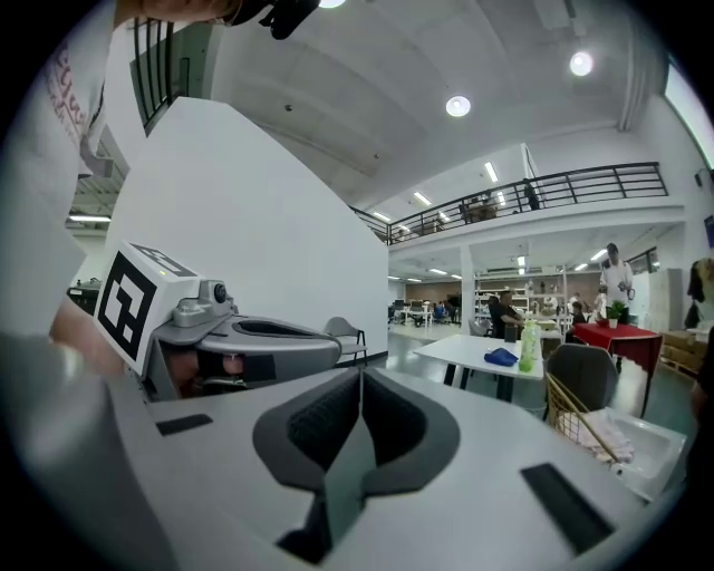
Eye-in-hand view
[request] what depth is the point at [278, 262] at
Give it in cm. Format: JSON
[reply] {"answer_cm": 182}
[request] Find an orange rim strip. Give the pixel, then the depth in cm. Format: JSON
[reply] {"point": null, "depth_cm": null}
